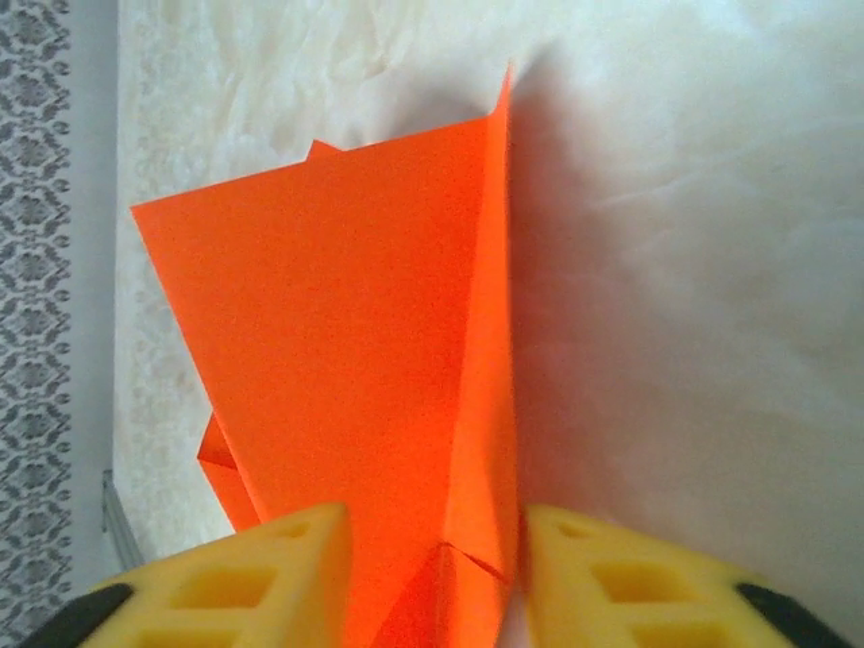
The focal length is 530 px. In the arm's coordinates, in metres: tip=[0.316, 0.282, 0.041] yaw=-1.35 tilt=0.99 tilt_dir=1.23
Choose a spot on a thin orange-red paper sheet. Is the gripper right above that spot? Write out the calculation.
Thin orange-red paper sheet: pixel (334, 284)
Going straight down, the gripper lands at: (547, 498)
Error right in the picture ≈ -0.024 m
Error up in the picture ≈ 0.045 m
Picture right, in the arm's axes = (cos(yaw), sin(yaw)) = (cos(-1.35), sin(-1.35)) = (0.219, -0.976)
Picture up, in the arm's axes = (-sin(yaw), cos(yaw)) = (0.976, 0.219)
Move = error right × picture right + error up × picture up = -0.024 × (0.219, -0.976) + 0.045 × (0.976, 0.219) = (0.039, 0.033) m
Target = tip + move = (0.316, 0.282) + (0.039, 0.033) = (0.355, 0.315) m
Distance to move = √(0.039² + 0.033²) = 0.051 m
Lined up (within 0.02 m)? 0.051 ≥ 0.02, so no
